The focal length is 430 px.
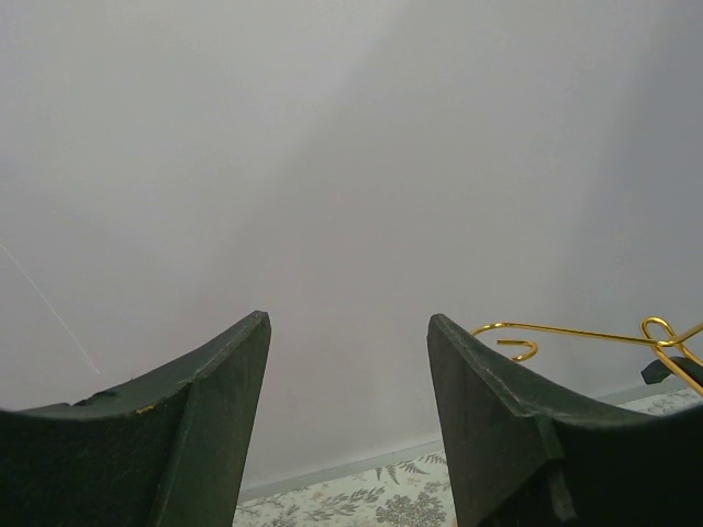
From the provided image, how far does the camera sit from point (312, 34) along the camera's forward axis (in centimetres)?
43.8

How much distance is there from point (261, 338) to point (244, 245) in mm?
378

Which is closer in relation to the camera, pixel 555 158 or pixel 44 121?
pixel 44 121

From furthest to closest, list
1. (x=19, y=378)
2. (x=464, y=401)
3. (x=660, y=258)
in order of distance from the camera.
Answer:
(x=660, y=258) → (x=19, y=378) → (x=464, y=401)

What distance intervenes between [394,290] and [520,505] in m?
0.47

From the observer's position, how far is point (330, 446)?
2.015ft

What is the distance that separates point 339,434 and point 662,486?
0.61 metres

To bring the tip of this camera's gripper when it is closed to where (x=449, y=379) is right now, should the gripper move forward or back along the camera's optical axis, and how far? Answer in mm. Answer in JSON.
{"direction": "back", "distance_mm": 30}

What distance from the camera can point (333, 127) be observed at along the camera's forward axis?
18.47 inches

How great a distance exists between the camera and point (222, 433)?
0.329ft

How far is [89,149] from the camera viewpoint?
0.45 m

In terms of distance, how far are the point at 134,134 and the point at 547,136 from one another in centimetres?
46.2

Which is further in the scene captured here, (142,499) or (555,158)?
(555,158)

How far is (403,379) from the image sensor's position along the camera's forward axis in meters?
0.59

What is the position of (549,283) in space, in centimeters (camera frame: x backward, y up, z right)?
(-56.1, -1.9, 25.9)

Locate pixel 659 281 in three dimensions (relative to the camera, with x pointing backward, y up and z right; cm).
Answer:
(-57.7, -1.6, 41.8)

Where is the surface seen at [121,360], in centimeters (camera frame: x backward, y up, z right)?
(-53.6, -11.5, -29.4)

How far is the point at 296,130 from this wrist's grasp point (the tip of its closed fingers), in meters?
0.36

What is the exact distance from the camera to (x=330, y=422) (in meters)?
0.60

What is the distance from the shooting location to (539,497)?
65mm

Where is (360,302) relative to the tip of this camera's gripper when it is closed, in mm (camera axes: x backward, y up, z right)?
(-393, -23, 13)

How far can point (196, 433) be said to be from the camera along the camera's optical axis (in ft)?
0.27

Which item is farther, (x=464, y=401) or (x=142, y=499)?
(x=464, y=401)

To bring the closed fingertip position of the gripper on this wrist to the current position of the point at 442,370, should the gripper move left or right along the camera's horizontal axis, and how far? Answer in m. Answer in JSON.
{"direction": "right", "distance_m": 0.030}

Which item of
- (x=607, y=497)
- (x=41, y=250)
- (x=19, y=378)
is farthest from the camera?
(x=19, y=378)

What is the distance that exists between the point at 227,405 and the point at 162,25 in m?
0.45

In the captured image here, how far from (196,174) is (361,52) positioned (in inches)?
8.74
